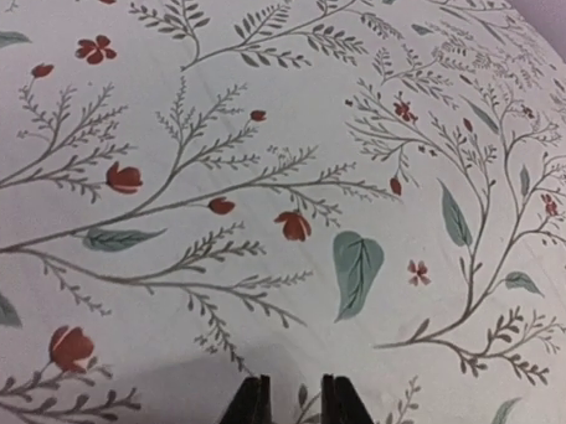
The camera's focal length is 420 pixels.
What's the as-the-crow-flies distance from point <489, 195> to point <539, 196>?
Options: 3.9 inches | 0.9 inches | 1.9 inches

1.9 inches

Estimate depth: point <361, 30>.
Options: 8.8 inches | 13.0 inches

8.8 inches

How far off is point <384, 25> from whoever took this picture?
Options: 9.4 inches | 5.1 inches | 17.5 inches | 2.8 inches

9.4 inches

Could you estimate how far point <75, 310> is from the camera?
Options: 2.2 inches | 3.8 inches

3.8 inches

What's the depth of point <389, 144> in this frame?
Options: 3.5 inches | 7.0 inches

7.0 inches

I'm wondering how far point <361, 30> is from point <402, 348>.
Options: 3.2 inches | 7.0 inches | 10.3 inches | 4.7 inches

7.0 inches

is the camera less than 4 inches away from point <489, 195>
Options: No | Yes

No

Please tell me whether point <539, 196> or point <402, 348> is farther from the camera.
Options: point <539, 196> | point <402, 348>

point <539, 196>

